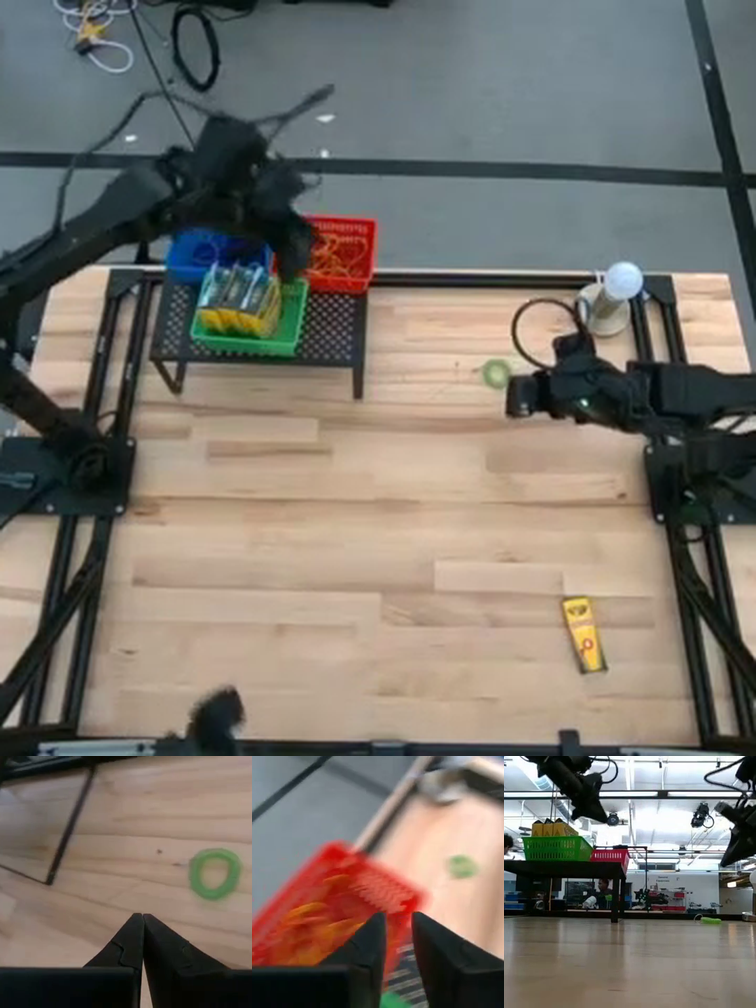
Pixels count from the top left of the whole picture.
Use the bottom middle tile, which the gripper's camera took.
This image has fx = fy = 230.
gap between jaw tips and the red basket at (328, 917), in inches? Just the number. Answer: 5.5
